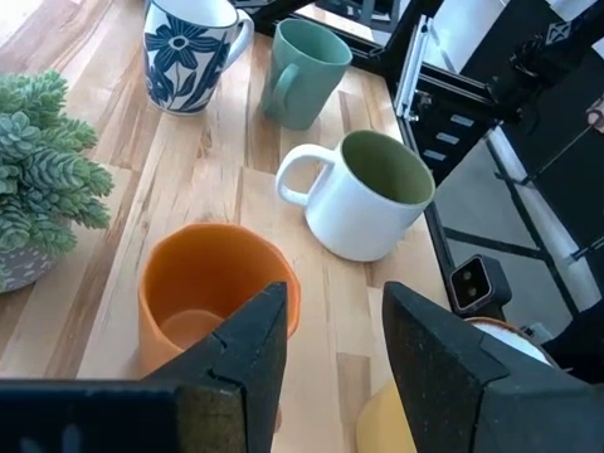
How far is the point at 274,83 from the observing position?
0.464m

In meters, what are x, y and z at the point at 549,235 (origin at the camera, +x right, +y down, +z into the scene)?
(1.401, 0.054, 2.289)

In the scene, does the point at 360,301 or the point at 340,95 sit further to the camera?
the point at 340,95

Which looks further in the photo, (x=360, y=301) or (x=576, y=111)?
(x=576, y=111)

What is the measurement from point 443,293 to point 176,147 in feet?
1.016

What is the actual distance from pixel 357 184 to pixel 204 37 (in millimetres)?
198

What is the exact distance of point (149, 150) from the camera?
1.293 ft

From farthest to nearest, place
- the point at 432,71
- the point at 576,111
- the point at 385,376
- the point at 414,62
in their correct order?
the point at 576,111 > the point at 432,71 > the point at 414,62 > the point at 385,376

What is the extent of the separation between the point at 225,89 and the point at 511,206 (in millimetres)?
2336

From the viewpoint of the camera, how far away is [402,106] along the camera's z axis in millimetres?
641

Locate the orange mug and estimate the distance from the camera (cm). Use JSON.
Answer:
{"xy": [213, 296], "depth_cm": 29.3}

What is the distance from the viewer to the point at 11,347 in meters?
0.249

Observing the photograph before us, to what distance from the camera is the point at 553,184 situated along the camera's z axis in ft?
7.738

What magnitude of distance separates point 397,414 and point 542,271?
2.226 metres

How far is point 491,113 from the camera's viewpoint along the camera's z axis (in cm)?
74.7

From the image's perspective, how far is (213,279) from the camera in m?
0.279

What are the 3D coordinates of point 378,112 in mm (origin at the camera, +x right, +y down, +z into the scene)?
(115, -171, 614)

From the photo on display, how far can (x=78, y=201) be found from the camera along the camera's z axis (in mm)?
226
